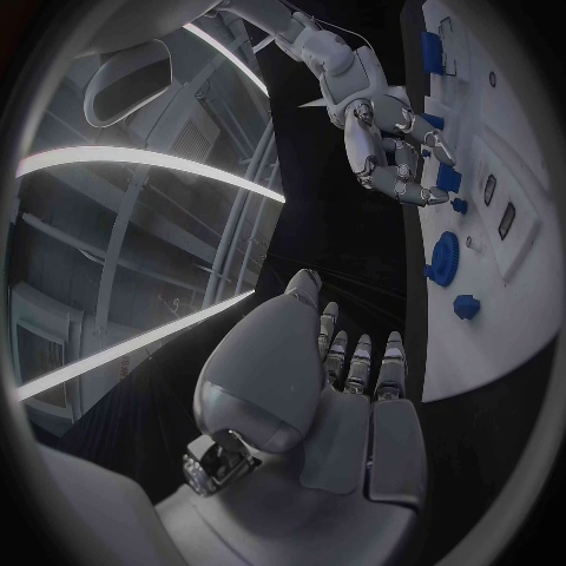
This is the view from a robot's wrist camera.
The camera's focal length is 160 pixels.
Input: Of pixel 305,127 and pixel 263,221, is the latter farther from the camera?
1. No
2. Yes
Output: 2
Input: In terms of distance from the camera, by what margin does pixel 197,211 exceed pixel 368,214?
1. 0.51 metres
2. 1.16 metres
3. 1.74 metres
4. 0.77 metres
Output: 4
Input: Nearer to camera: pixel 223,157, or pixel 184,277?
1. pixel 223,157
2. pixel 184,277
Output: 2
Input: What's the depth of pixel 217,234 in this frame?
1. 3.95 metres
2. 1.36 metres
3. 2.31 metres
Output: 3
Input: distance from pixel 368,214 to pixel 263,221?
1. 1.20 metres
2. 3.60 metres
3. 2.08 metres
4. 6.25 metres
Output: 3
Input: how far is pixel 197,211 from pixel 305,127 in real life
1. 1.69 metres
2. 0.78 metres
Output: 1
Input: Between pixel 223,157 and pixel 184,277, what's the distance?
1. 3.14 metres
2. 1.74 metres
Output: 2
